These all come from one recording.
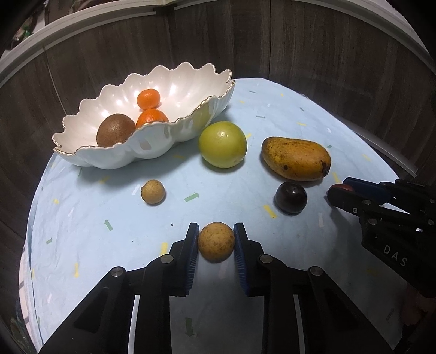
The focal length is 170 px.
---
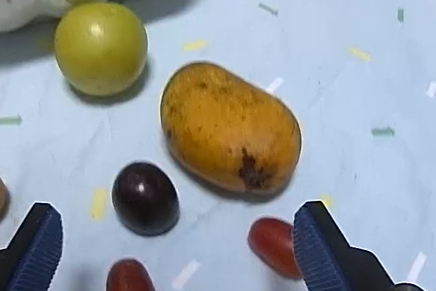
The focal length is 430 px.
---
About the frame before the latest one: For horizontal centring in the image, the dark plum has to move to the left.
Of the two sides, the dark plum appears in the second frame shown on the left.
